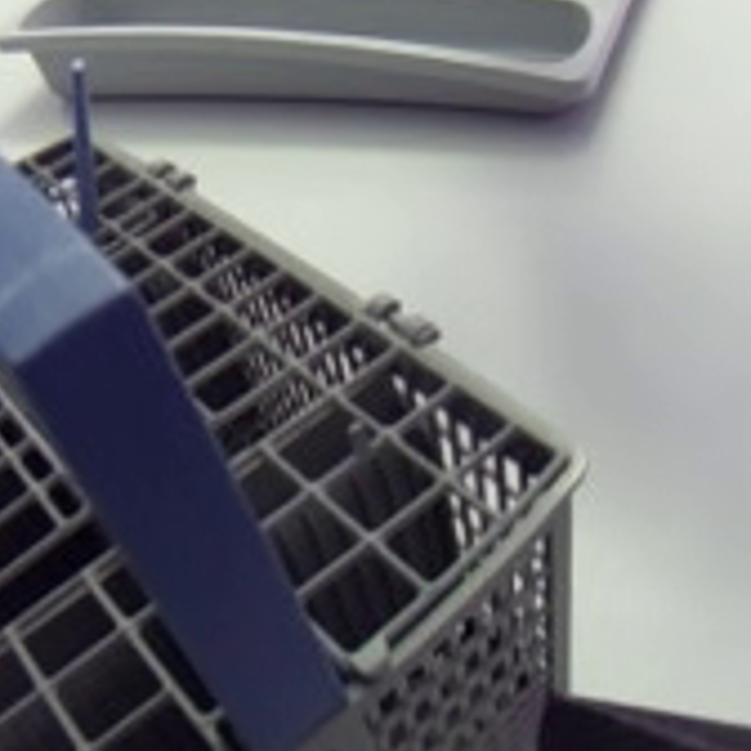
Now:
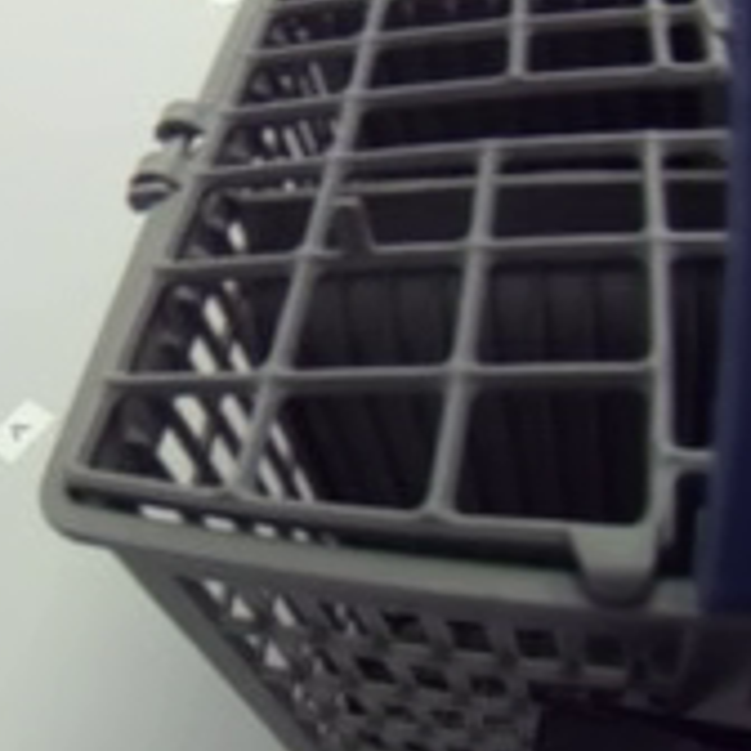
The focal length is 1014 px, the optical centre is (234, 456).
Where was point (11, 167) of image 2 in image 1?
out of view
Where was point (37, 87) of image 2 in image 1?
out of view
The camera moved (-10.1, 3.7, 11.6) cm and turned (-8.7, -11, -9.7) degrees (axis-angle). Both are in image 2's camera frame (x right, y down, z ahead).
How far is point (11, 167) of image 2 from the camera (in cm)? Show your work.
Same point in image 1: out of view, so can't triangulate
Depth ≈ 37.6 cm
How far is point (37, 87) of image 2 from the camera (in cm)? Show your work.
Same point in image 1: out of view, so can't triangulate
Depth ≈ 41.0 cm
